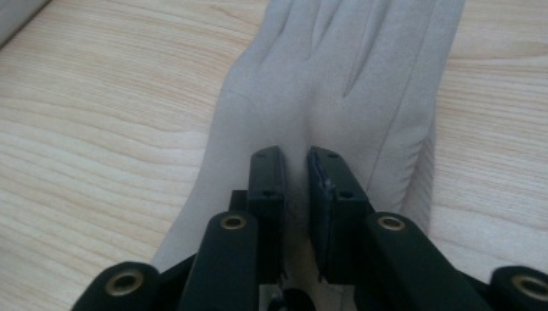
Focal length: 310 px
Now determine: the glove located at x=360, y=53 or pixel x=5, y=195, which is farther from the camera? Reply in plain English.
It would be pixel x=5, y=195.

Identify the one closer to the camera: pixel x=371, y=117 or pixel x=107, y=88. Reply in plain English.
Pixel x=371, y=117, by the look of it.

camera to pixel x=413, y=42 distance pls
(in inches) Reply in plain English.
It's about 3.5 inches away.

